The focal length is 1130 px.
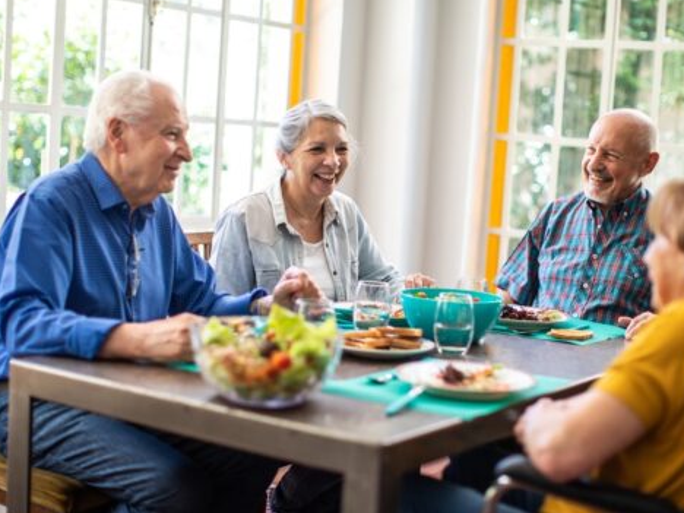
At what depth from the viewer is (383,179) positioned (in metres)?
4.59

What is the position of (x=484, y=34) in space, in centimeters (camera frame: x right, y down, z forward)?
(58, -90, 459)

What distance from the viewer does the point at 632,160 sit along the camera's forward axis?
3.33m

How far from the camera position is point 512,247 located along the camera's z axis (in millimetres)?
4694

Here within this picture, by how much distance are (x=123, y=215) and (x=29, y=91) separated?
1.12 metres

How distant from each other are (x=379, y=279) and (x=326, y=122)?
50cm

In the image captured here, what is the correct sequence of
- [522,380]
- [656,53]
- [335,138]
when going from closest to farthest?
1. [522,380]
2. [335,138]
3. [656,53]

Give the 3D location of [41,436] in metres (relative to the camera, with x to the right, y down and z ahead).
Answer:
(-0.61, 0.37, 2.30)

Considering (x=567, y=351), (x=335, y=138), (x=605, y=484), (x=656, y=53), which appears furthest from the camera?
(x=656, y=53)

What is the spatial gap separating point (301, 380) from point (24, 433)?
0.62m

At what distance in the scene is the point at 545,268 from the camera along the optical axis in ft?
11.4

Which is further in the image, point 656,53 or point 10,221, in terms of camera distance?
point 656,53

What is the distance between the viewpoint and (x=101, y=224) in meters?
2.44

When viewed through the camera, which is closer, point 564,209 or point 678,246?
point 678,246

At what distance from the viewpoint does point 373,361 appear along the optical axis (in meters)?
2.22

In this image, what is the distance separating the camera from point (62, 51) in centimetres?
349

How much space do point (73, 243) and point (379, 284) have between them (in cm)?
67

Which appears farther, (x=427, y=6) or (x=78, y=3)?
(x=427, y=6)

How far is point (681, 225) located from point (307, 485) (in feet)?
4.17

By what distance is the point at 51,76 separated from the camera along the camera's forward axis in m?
3.47

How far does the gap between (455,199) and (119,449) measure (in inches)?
106

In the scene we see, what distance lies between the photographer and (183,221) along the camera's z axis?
403 cm

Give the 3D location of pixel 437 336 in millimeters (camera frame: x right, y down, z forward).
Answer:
(194, 163, 2280)
